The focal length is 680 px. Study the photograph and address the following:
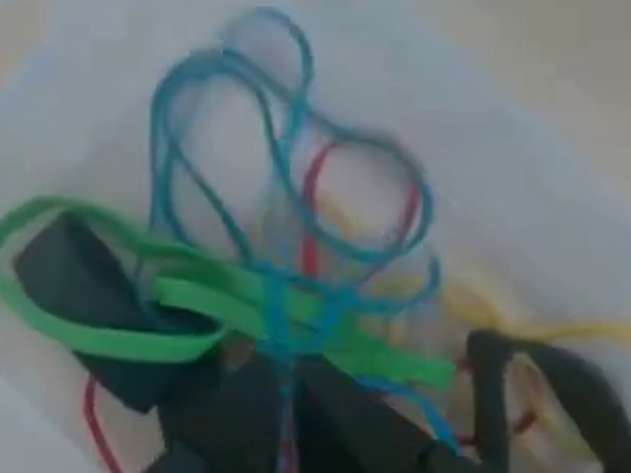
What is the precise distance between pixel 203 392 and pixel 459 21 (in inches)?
4.54

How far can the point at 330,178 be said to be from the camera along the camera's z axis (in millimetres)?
181

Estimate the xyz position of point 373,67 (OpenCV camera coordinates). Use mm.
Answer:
(14, -44, 183)

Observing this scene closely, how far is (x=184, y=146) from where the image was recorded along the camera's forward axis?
0.591 feet

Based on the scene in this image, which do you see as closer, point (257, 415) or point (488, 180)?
point (257, 415)

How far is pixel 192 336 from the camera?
0.151 meters

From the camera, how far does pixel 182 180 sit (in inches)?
7.07

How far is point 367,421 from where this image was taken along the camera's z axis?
80 mm

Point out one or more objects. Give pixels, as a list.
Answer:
- blue rubber band (244, 155)

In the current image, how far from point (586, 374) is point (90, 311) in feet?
0.370

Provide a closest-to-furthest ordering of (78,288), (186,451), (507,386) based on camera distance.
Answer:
(186,451) → (78,288) → (507,386)

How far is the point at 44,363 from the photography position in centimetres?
17.7

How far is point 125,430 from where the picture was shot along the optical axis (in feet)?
0.572

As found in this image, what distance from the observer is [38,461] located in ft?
0.577

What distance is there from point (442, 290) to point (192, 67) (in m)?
0.088

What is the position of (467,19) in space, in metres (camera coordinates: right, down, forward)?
(0.038, -0.056, 0.185)

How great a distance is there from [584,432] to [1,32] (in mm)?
179

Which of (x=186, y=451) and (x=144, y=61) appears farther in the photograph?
(x=144, y=61)
